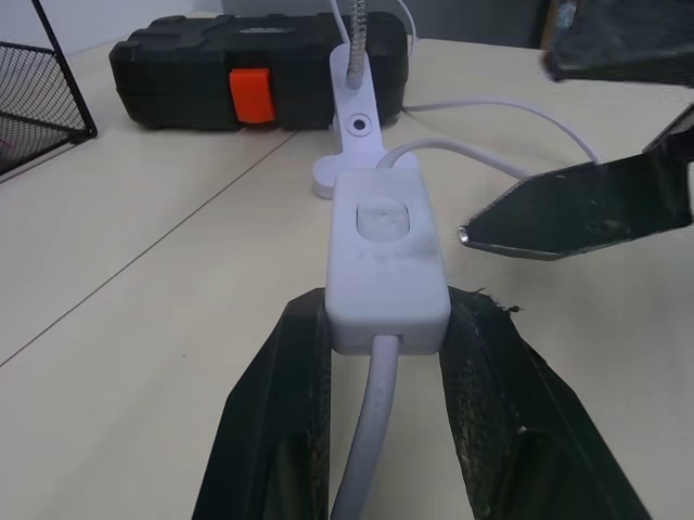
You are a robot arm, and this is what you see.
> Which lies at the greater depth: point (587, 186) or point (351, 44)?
point (351, 44)
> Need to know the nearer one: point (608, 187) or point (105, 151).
point (608, 187)
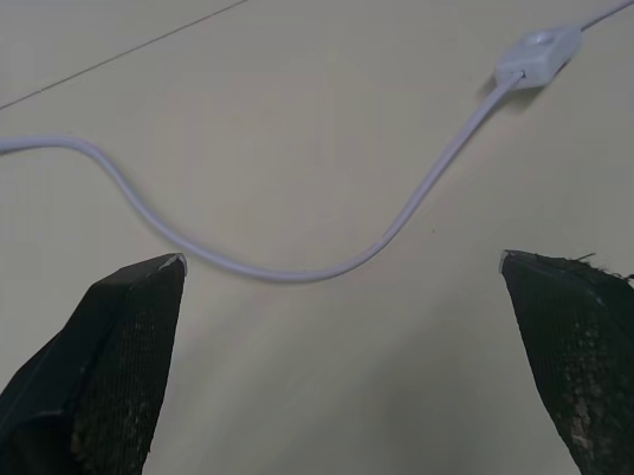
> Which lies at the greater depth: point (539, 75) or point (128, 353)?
point (539, 75)
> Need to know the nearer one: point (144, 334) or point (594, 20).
point (144, 334)
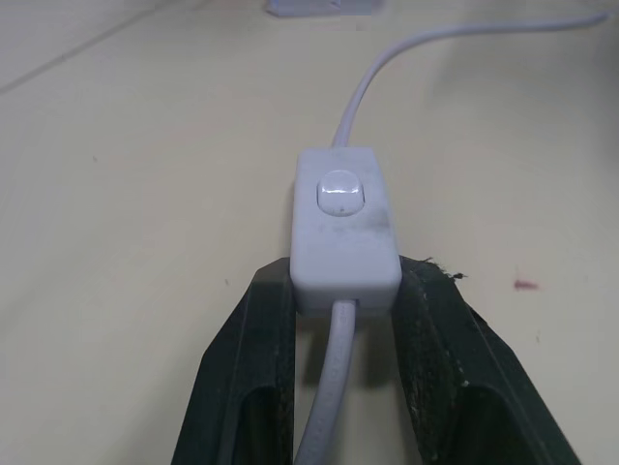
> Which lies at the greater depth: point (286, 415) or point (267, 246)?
point (267, 246)
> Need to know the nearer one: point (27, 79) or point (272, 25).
point (27, 79)
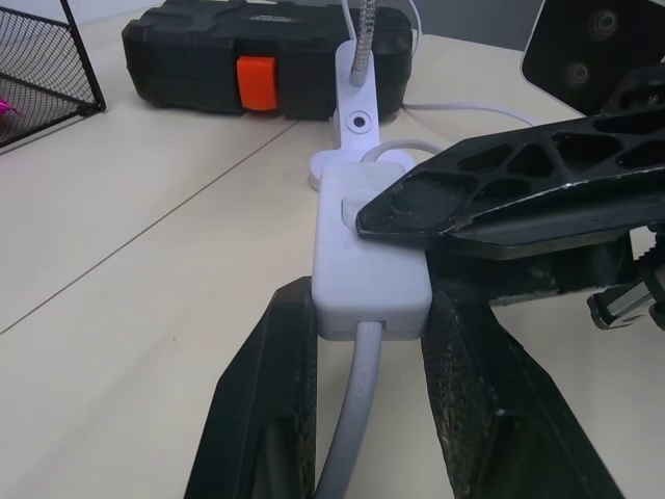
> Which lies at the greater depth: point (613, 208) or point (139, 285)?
point (139, 285)
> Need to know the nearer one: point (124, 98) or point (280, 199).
point (280, 199)
